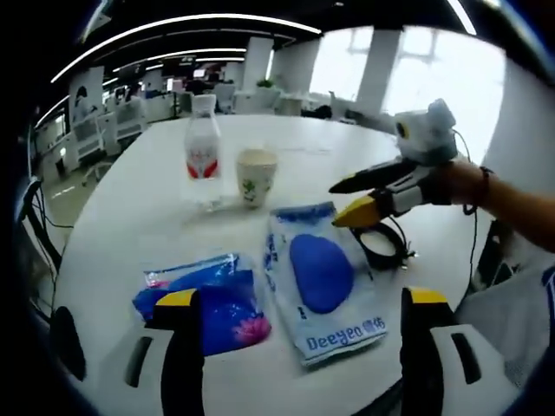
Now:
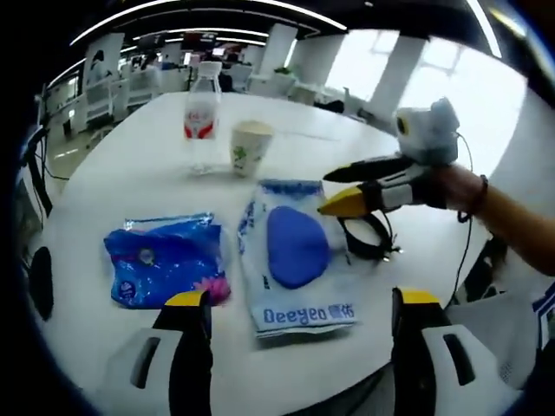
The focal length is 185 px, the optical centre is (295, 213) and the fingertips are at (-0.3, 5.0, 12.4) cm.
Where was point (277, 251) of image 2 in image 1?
[306, 281]
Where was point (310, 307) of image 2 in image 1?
[347, 327]
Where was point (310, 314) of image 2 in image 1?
[347, 334]
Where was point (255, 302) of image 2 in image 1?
[296, 333]
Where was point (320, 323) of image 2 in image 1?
[357, 339]
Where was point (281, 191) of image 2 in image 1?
[296, 219]
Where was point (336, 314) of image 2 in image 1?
[370, 328]
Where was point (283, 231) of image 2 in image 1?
[307, 260]
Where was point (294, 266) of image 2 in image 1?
[324, 292]
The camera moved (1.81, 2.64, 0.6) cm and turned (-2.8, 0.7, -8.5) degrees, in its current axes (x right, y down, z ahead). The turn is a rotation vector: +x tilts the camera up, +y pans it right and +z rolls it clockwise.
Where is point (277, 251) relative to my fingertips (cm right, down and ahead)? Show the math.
In image 1: (306, 281)
Lens distortion: too large to triangulate
Depth by eye ≈ 19.7 cm
Right of the camera ≈ -2.0 cm
Down from the camera ≈ 4.2 cm
Offset = (right, down, depth) - fingertips = (-2.0, 4.2, 19.7) - (-0.3, 5.0, 12.4) = (-1.7, -0.8, 7.3) cm
Would closing now pinch that exact spot? no
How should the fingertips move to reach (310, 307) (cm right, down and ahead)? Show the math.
In image 1: (347, 327)
Lens distortion: too large to triangulate
Depth by eye ≈ 15.4 cm
Right of the camera ≈ 1.4 cm
Down from the camera ≈ 8.6 cm
Offset = (right, down, depth) - fingertips = (1.4, 8.6, 15.4) - (-0.3, 5.0, 12.4) = (1.7, 3.6, 3.0) cm
Would closing now pinch that exact spot? no
